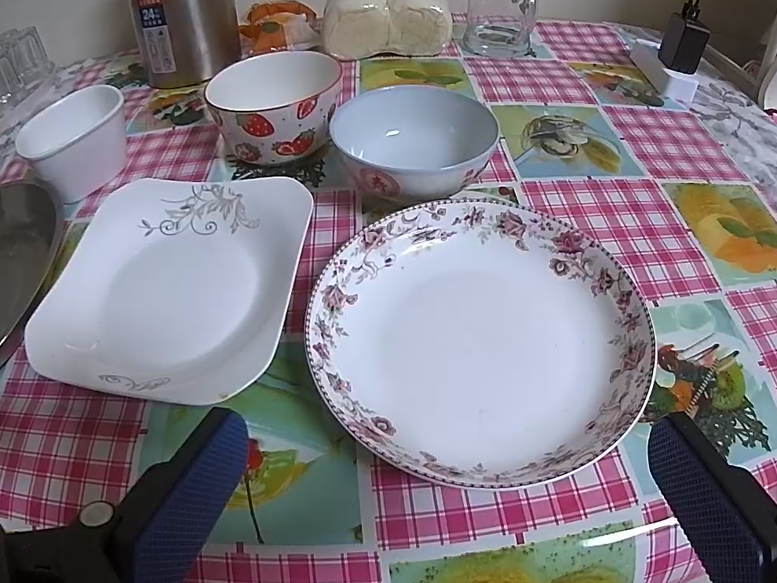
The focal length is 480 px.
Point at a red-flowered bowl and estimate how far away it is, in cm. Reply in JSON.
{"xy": [293, 105], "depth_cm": 30.9}
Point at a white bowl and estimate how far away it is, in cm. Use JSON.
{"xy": [406, 140], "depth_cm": 35.1}
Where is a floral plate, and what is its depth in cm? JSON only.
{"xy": [481, 346], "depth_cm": 25.2}
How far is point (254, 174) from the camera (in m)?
0.35
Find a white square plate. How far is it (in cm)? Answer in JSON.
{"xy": [171, 296], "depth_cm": 25.9}
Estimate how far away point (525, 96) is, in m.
0.45
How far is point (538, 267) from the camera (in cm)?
29.1
